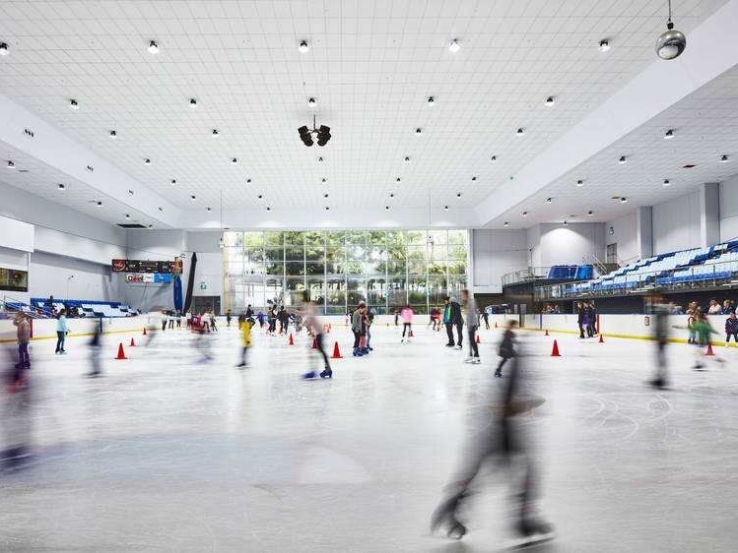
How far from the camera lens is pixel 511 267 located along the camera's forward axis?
3698 centimetres

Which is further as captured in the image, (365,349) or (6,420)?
(365,349)

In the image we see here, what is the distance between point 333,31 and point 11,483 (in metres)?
11.7

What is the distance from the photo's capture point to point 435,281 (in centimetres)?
3716

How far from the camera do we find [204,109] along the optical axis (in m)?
17.1

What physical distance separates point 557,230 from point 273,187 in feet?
65.7

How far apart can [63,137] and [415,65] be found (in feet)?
47.5

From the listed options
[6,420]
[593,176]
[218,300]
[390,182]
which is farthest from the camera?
[218,300]

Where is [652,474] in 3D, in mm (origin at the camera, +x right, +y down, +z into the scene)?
(1963, 1374, 3426)

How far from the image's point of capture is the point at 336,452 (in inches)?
158

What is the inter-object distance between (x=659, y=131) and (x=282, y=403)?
15.8 m

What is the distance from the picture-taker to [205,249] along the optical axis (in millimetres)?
36643

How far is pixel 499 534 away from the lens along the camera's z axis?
2.58 meters

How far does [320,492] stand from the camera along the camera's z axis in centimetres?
314

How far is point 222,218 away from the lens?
3439 cm

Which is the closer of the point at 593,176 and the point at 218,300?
the point at 593,176

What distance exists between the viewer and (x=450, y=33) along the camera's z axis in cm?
1239

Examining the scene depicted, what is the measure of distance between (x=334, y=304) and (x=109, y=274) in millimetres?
15933

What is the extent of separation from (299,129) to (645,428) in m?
15.1

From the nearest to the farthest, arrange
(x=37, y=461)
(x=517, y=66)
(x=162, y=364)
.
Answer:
(x=37, y=461) → (x=162, y=364) → (x=517, y=66)

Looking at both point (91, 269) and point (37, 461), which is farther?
point (91, 269)

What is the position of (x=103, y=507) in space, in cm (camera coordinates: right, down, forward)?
(-157, 137, 293)

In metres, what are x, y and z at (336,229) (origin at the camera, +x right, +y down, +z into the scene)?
(-2.31, -3.33, 35.15)
